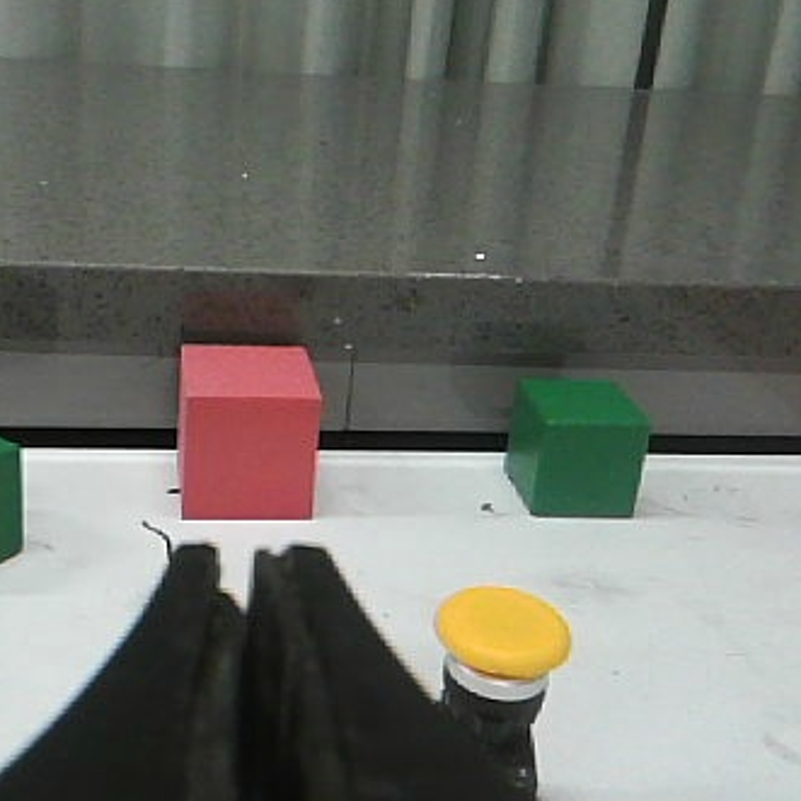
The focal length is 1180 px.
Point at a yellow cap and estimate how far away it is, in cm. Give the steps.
Position in the image: (506, 632)
Edges: (436, 623), (570, 640)
Size in pixels = sqrt((570 - 436)^2 + (640 - 623)^2) = 135 px
Real size: about 3.6 cm
Distance = focal length * real size / size in pixels = 1180 * 3.6 / 135 = 31.5 cm
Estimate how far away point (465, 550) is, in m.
0.513
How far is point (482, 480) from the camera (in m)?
0.575
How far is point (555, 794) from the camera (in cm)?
37.4
